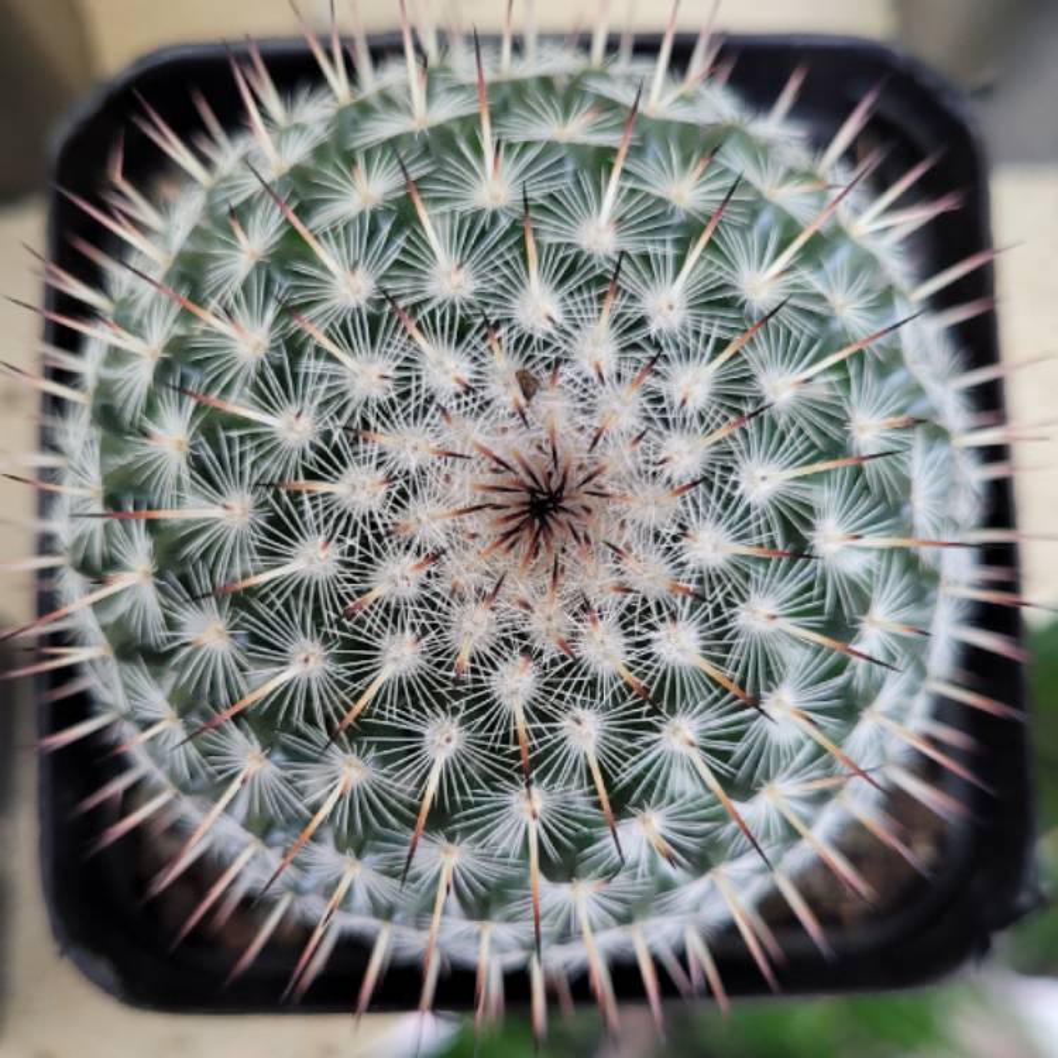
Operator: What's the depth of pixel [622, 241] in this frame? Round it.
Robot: About 12 centimeters.
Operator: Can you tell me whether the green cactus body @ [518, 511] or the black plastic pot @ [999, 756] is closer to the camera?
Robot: The green cactus body.
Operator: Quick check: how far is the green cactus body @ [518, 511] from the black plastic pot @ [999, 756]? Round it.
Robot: About 6 centimeters.
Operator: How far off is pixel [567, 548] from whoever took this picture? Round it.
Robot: About 12 centimeters.
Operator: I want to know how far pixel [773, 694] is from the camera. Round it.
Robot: About 12 centimeters.
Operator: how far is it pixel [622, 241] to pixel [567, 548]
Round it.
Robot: About 2 centimeters.
